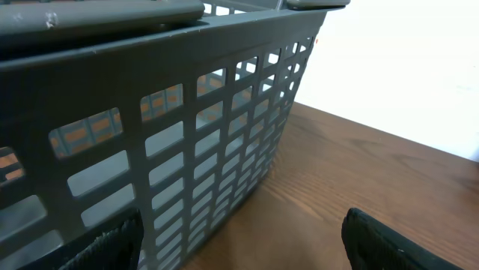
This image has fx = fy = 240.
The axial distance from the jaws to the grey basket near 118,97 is 20 mm.
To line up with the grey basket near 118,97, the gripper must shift left.
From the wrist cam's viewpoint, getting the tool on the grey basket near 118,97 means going up.
